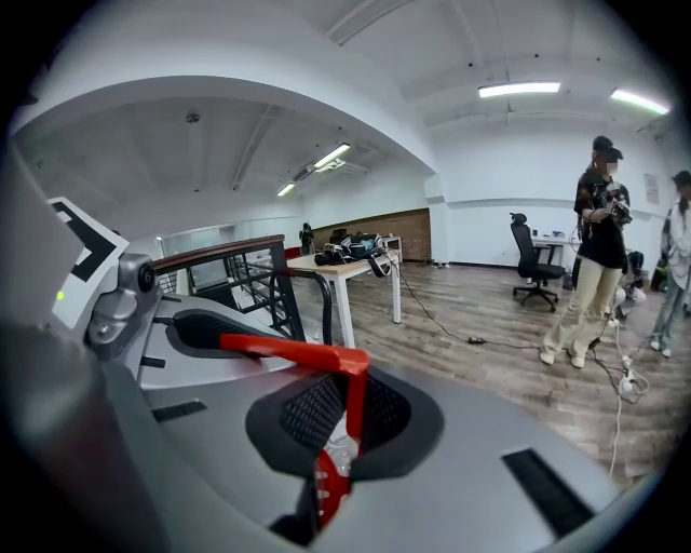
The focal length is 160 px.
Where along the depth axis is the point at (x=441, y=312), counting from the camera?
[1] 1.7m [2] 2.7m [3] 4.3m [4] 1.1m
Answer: 1
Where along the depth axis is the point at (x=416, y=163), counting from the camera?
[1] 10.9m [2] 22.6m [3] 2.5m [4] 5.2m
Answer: 3
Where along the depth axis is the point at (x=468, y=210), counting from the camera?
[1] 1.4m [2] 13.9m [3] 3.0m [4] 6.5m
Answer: 3
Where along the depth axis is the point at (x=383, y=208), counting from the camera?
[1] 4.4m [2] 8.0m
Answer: 1
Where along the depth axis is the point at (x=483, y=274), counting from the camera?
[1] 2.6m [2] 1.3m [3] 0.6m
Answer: 1
